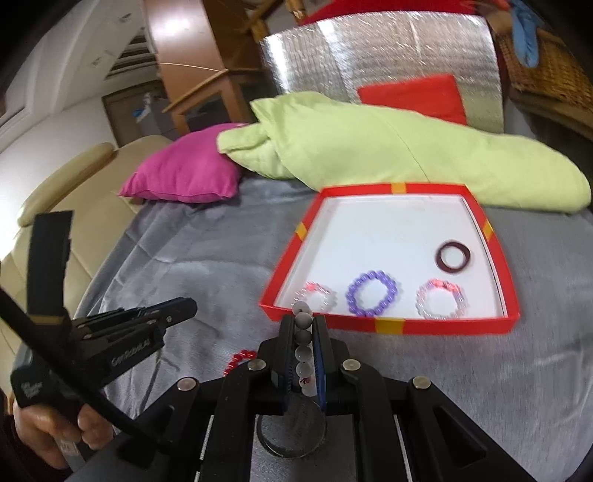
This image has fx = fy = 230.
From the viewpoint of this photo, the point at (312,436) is 14.5 cm away.
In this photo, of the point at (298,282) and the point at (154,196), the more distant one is the point at (154,196).
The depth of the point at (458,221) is 27.6 cm.
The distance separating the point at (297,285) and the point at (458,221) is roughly 25.4 cm.
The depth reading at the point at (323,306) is 24.4 cm.
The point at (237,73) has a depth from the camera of 68.3 cm.
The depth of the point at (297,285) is 28.0 cm.
